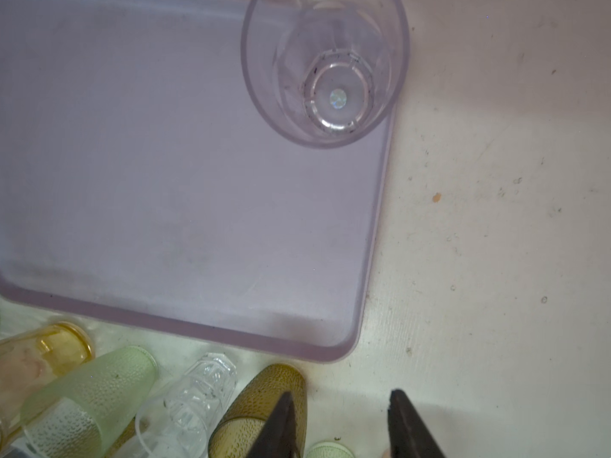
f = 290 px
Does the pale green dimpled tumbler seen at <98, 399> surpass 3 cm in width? yes
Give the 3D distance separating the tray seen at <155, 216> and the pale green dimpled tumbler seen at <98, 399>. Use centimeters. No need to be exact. 15
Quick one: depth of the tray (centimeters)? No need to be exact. 27
